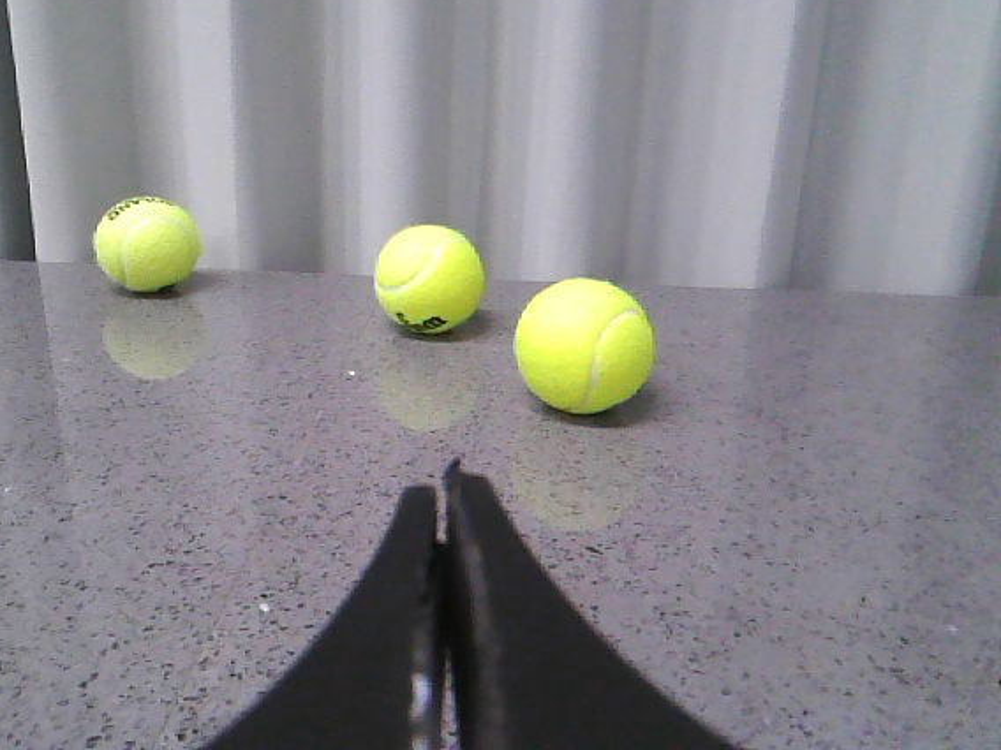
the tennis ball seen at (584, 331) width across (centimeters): 6.5
